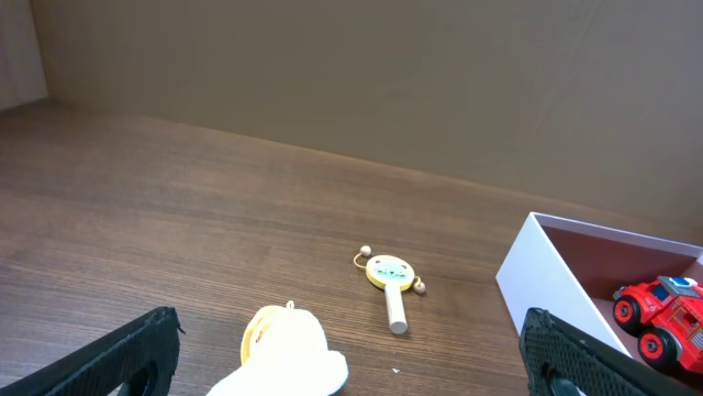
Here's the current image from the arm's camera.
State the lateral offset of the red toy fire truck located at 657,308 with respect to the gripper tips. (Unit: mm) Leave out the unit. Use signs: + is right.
291
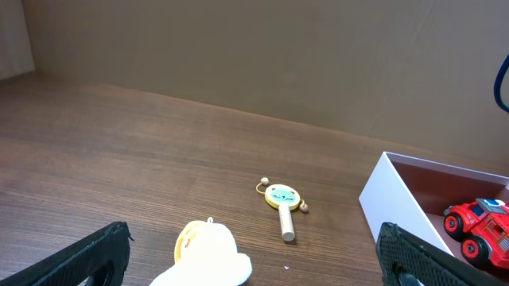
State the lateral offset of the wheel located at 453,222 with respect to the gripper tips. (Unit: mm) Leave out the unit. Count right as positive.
286
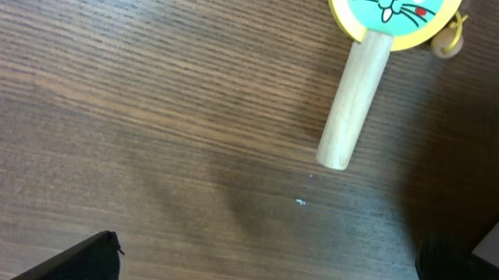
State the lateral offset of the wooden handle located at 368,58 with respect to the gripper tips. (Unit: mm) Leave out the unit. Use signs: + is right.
38
